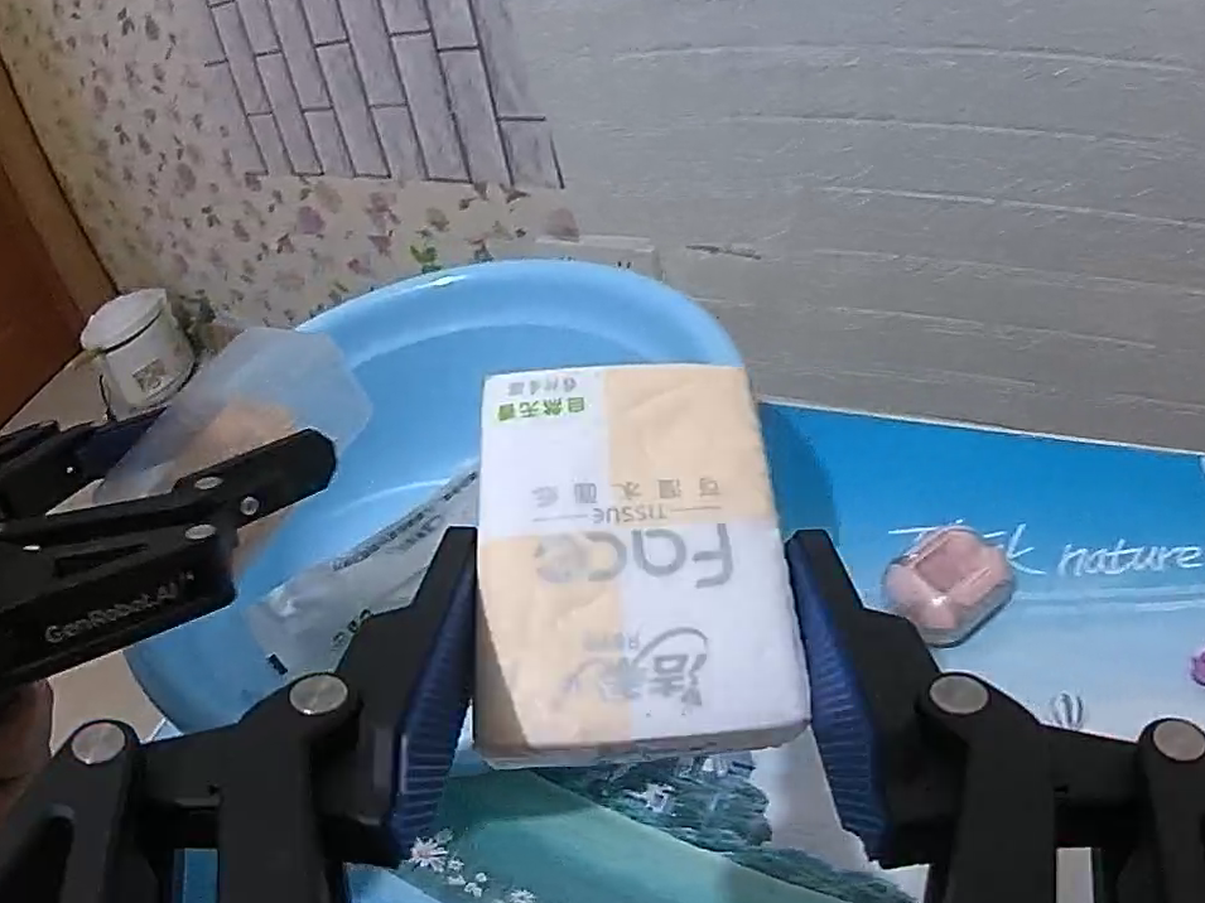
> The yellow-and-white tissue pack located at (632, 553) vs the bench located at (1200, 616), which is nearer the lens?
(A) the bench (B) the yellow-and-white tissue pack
(B) the yellow-and-white tissue pack
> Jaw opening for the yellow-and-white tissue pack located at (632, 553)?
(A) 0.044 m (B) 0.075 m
(A) 0.044 m
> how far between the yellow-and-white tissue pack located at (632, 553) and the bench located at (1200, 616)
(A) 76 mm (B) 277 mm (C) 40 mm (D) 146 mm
(B) 277 mm
